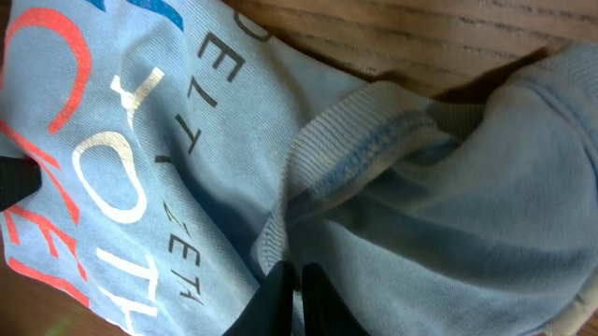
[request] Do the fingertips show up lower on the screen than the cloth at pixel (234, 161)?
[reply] Yes.
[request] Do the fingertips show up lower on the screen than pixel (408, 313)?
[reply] No.
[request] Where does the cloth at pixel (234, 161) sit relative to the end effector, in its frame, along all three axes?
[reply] 0.9 inches left, 1.1 inches up and 1.1 inches forward to reach the cloth at pixel (234, 161).
